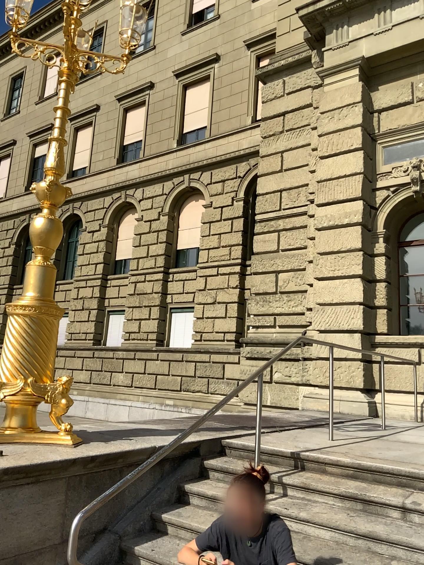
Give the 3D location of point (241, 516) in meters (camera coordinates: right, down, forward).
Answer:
(0.14, 1.17, 2.29)

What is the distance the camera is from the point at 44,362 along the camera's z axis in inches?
137

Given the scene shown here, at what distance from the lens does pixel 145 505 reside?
349 cm

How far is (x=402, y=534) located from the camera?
2857mm

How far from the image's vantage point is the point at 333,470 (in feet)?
12.2

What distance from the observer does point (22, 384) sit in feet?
11.0

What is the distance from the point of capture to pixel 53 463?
2.94 m

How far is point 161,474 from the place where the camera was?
3801 millimetres

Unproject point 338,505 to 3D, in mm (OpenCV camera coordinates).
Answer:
(872, 1576, 3238)

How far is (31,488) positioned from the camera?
112 inches

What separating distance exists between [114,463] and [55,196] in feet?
6.78

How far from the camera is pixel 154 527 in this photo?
346 cm

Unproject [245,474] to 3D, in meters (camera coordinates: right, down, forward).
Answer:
(0.16, 0.96, 2.27)

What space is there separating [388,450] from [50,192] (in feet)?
11.7
